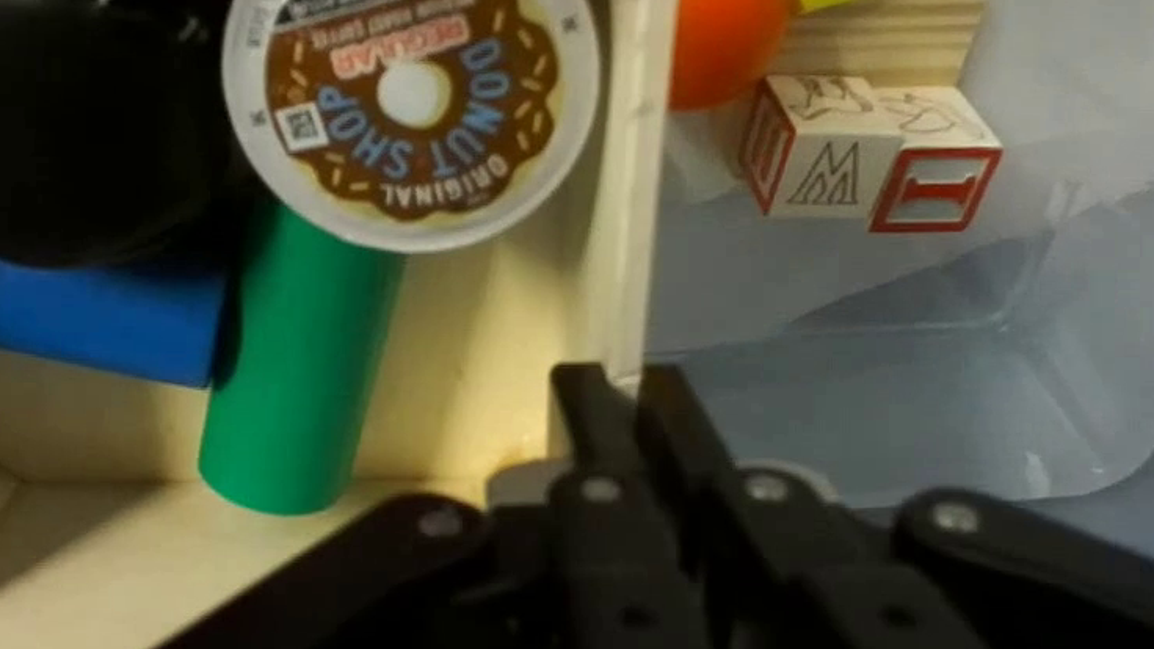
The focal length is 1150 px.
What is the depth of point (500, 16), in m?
0.151
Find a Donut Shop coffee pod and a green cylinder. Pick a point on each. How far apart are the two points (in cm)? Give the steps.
Donut Shop coffee pod: at (408, 30), depth ≈ 15.2 cm
Green cylinder: at (319, 284), depth ≈ 20.0 cm
Gap in the image plane ≈ 3.7 cm
Depth gap = 20.0 − 15.2 = 4.8 cm
Total distance = √(gap in the image plane² + depth gap²) = √(3.7² + 4.8²) = 6.1 cm
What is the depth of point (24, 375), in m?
0.237
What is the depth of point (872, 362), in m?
0.369
